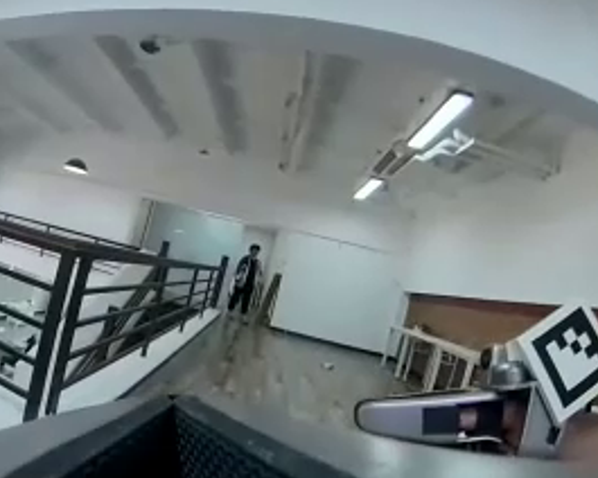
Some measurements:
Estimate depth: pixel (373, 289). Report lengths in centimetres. 591.6 centimetres
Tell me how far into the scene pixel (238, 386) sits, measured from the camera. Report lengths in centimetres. 300.1 centimetres
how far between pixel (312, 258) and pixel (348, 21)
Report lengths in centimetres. 466.0 centimetres
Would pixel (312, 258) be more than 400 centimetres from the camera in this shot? yes
